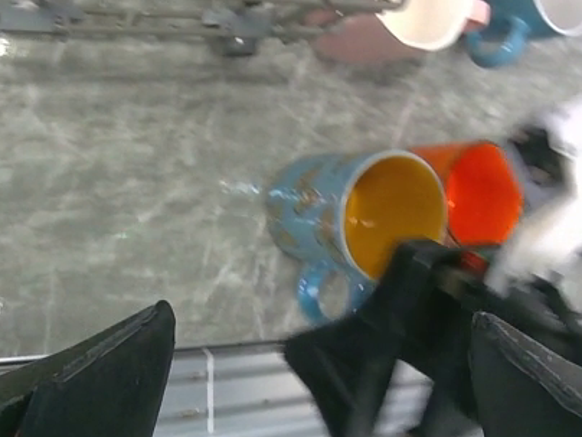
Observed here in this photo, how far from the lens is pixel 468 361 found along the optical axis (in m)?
0.217

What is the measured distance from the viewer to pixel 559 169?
207 mm

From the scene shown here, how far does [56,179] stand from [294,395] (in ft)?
0.805

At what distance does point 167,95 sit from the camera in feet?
1.321

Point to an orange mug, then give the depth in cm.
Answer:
(483,193), 47.1 cm

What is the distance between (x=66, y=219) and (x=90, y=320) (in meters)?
0.070

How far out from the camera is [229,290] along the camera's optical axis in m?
0.432

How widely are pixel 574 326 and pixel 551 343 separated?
0.050ft

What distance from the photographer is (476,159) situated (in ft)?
1.485

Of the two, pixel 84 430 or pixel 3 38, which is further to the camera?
pixel 3 38

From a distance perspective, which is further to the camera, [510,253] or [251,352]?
[251,352]

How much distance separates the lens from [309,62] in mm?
448

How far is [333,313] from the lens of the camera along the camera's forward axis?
1.558 feet

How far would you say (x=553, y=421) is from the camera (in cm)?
8.7

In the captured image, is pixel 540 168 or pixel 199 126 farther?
pixel 199 126

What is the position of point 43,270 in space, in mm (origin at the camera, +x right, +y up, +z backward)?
(-158, -34, -376)

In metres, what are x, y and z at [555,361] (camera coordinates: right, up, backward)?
(0.051, -0.027, -0.103)

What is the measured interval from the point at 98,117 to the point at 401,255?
25.1cm
